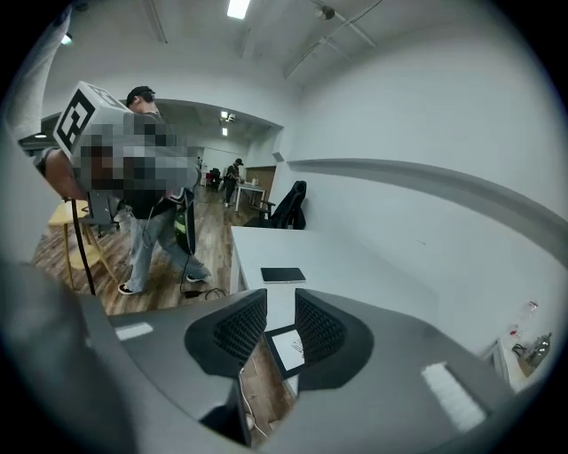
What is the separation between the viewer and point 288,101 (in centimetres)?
209.6

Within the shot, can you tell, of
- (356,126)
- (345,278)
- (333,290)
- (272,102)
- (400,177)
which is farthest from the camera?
(272,102)

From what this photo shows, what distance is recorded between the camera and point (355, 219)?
4.137 feet

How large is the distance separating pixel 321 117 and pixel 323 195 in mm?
1153

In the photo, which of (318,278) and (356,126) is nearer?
(318,278)

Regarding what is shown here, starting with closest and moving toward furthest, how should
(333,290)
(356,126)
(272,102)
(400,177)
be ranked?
(333,290), (400,177), (356,126), (272,102)

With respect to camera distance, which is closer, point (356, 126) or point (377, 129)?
point (377, 129)

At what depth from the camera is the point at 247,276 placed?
45.5cm

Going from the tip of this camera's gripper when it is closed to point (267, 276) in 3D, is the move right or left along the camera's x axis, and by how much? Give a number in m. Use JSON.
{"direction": "left", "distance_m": 0.047}

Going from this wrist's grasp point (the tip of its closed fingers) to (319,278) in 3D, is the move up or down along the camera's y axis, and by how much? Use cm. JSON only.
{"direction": "down", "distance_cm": 17.2}

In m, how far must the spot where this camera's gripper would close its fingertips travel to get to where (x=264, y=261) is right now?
0.480

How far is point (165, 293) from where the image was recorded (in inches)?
36.14

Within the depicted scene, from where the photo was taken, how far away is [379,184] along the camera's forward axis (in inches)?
40.73

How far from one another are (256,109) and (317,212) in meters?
2.170

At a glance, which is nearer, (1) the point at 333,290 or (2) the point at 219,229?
(1) the point at 333,290

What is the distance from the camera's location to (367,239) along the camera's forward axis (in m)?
1.114

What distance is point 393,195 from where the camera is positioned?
91.8 cm

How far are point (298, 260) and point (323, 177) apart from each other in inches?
57.69

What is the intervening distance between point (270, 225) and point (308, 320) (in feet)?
5.922

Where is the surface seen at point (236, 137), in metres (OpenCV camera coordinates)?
(-2.075, -3.948, 5.263)

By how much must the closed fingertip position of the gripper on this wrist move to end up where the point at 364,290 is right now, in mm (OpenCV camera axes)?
(362, 231, 390)

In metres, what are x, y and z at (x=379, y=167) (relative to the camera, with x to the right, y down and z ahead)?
(0.897, -0.538, 1.028)

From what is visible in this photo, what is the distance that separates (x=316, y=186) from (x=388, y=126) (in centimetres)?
118.4

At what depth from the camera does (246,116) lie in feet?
6.868

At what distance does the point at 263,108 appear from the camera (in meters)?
2.017

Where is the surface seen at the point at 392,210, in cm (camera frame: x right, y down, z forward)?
(90.9, -12.0, 92.2)

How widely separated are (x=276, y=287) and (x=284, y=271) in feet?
0.300
